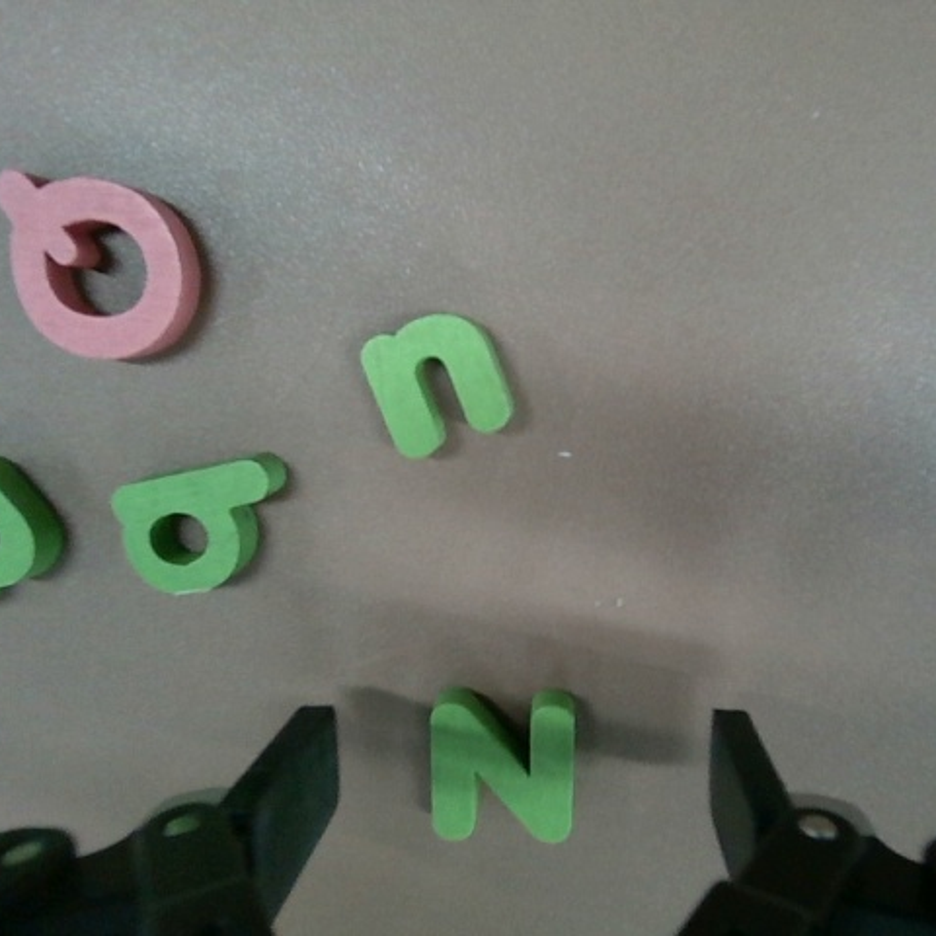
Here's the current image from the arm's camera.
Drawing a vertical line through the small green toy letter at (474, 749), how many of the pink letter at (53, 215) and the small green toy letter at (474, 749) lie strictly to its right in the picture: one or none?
None.
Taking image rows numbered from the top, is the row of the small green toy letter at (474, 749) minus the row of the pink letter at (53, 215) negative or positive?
Positive.
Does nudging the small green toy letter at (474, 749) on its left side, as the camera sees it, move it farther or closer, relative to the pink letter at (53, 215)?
Farther.
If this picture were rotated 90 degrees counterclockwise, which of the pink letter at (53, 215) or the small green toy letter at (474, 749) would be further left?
The pink letter.
